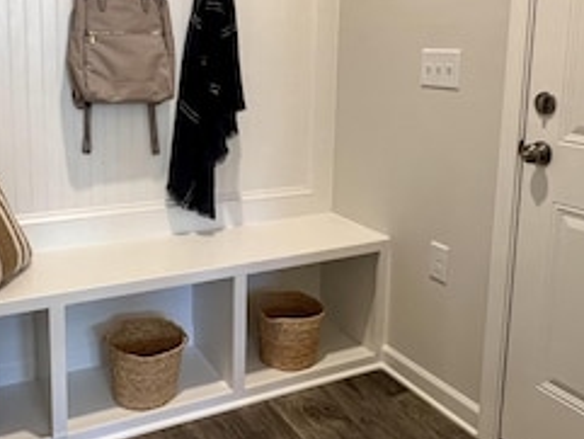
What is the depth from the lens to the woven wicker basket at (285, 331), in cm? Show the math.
Edges: (289, 289), (289, 372)
Physical size across the view: about 29.1 cm
Apparent size = 372 - 289 = 83 px
Focal length: about 620 px
Depth = focal length * physical size / apparent size = 620 * 29.1 / 83 = 217.4 cm
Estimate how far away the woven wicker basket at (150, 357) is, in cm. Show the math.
Edges: (143, 313), (143, 412)
Physical size across the view: about 30.4 cm
Apparent size = 412 - 313 = 99 px
Depth = focal length * physical size / apparent size = 620 * 30.4 / 99 = 190.4 cm
